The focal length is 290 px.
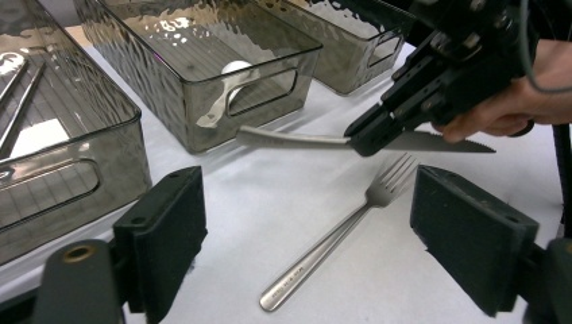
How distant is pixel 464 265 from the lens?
0.077 meters

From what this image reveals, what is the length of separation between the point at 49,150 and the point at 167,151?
0.373 feet

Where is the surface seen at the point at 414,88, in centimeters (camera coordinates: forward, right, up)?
(23.6, 10.4, 6.0)

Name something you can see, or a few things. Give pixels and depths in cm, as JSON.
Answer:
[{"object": "fork", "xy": [337, 236], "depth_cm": 23.5}, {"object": "serrated knife", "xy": [431, 142], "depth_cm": 26.3}]

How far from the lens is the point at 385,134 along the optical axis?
0.772 feet

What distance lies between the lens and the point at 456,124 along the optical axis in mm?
218

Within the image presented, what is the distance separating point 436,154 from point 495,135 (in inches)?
3.45

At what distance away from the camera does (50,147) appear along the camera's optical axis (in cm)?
15.1

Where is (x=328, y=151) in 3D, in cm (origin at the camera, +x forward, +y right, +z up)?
(30.2, 4.4, 1.1)

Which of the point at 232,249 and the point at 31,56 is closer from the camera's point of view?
the point at 232,249

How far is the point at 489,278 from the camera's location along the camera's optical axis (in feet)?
0.230

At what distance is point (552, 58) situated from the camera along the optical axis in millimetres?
195

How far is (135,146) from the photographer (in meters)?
0.188

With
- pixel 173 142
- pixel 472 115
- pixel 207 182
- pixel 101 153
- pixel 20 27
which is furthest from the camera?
pixel 20 27

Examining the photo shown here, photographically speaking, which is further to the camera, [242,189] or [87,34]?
[87,34]

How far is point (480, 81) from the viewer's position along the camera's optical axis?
7.42 inches

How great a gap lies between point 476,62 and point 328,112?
0.585 ft

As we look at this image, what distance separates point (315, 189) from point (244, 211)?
0.067 meters
